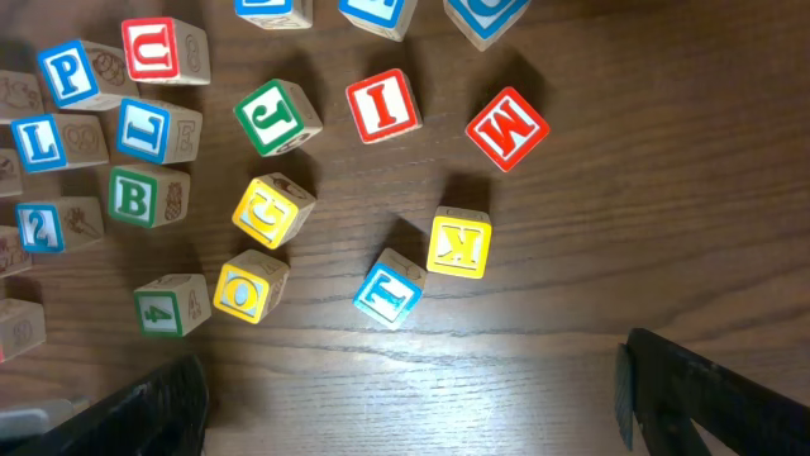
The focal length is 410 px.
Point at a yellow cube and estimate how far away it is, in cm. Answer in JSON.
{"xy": [462, 228], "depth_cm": 21.1}
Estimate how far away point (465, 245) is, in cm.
21.3
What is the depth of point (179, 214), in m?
0.26
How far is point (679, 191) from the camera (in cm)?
22.0
